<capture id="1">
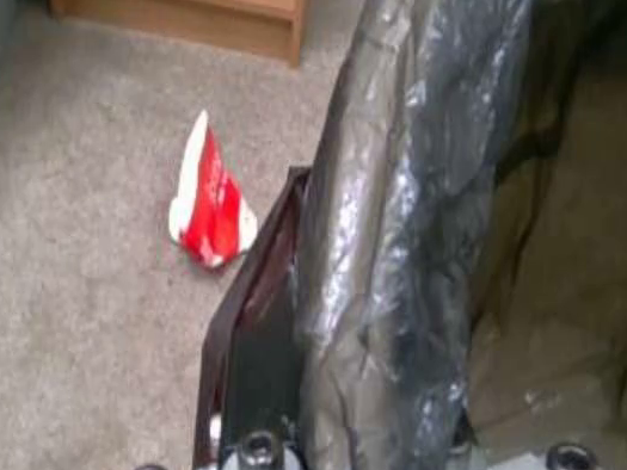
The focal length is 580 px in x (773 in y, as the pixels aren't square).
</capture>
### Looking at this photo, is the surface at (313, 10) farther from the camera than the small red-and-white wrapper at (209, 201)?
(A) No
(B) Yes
B

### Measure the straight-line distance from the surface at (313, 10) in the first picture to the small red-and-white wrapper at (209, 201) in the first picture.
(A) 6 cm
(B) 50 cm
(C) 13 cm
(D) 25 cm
B

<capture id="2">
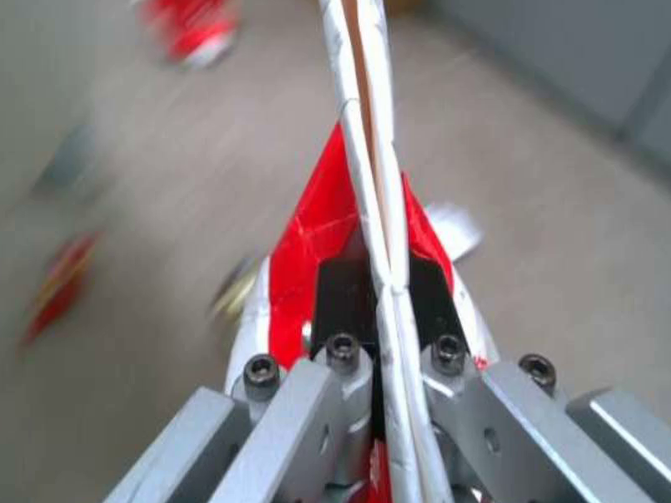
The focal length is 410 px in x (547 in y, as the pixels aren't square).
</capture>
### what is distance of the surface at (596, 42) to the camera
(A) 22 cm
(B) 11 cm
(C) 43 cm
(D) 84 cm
D

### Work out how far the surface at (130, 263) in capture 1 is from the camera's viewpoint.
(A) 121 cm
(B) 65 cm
B

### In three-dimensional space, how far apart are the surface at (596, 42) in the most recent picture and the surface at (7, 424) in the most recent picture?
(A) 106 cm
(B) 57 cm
A

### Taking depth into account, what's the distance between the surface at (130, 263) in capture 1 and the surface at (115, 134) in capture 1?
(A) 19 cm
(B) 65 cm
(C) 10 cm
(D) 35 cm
A

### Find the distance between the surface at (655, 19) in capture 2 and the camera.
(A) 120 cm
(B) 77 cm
B

